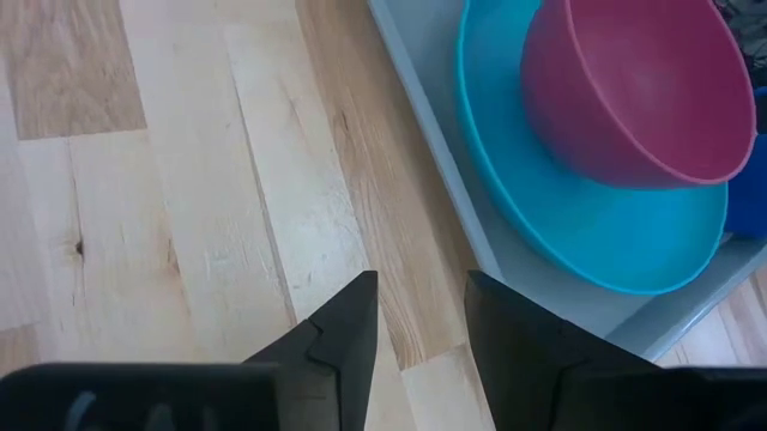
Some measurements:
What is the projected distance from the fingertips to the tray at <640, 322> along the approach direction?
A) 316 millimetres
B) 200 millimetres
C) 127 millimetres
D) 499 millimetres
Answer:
C) 127 millimetres
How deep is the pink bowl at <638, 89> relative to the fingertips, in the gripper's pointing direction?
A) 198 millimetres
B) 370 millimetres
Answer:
A) 198 millimetres
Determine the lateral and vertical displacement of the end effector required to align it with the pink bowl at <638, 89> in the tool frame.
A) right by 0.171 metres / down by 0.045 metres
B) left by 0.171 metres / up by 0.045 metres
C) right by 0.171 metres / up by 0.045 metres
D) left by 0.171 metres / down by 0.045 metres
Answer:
C) right by 0.171 metres / up by 0.045 metres
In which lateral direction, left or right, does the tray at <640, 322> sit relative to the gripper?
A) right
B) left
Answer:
A) right
